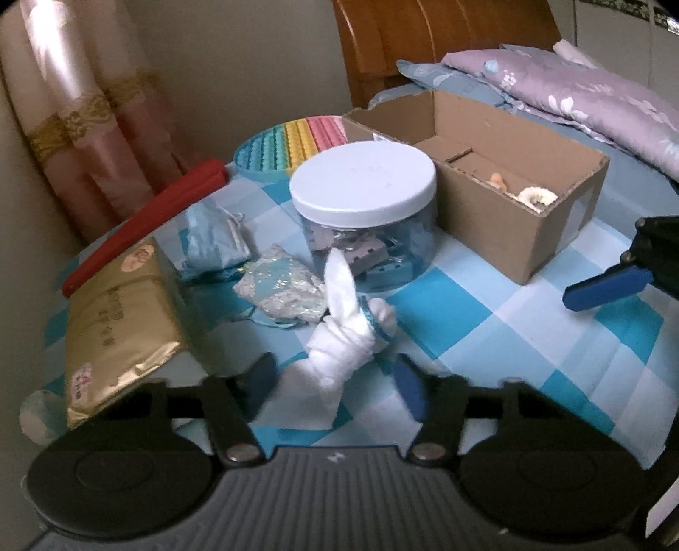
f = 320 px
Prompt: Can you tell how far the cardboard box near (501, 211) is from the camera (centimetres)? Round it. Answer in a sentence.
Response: Its depth is about 18 centimeters.

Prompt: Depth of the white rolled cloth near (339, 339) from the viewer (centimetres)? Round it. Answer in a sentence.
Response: I'd say 15 centimeters.

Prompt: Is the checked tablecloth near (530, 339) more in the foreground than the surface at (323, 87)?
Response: Yes

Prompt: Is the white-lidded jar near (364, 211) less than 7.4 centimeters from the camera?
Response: No

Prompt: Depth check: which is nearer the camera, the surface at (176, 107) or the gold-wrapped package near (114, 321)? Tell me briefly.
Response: the gold-wrapped package near (114, 321)

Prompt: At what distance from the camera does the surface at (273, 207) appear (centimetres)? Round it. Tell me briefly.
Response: 32 centimeters.

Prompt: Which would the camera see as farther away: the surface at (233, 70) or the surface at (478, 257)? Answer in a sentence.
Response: The surface at (233, 70) is farther.

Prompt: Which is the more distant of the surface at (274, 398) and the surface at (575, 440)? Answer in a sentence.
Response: I'd go with the surface at (274, 398).

